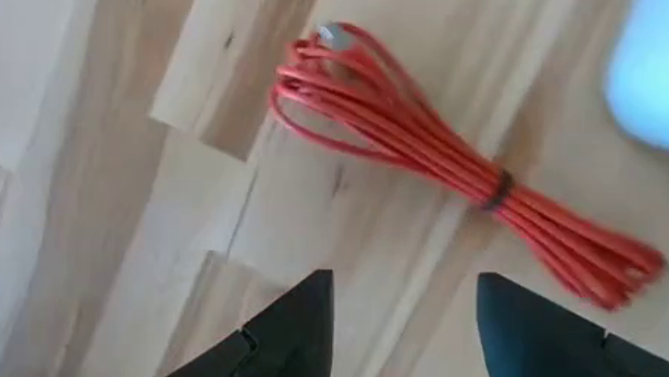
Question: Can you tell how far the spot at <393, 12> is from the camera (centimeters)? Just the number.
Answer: 18.9

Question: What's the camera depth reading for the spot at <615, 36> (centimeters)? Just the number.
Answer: 18.3

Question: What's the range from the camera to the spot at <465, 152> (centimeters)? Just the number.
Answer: 17.7

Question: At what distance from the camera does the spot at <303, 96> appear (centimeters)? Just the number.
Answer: 17.2

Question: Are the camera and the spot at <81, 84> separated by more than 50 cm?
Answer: no

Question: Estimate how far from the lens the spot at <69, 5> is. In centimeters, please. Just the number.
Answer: 19.9

